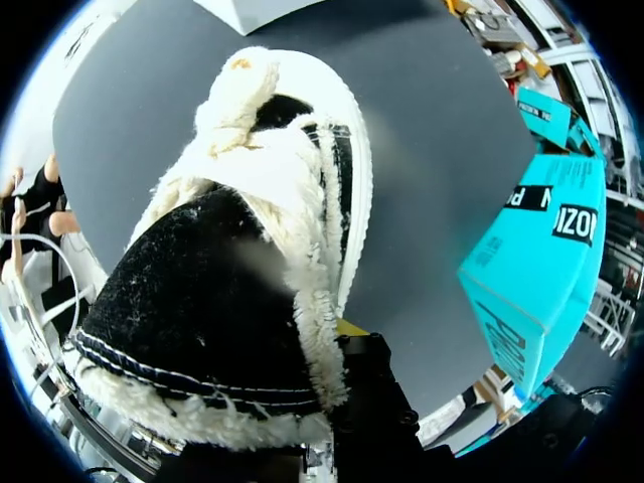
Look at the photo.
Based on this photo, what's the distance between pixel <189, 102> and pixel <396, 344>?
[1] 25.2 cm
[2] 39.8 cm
[2] 39.8 cm

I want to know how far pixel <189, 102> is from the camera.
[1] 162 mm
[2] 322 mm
[1] 162 mm

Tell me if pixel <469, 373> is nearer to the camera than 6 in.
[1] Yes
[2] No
[2] No

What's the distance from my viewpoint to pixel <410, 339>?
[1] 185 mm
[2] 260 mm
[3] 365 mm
[2] 260 mm

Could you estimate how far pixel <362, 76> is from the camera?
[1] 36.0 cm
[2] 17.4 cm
[2] 17.4 cm

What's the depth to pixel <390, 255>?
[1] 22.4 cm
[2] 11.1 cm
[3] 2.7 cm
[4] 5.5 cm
[1] 22.4 cm

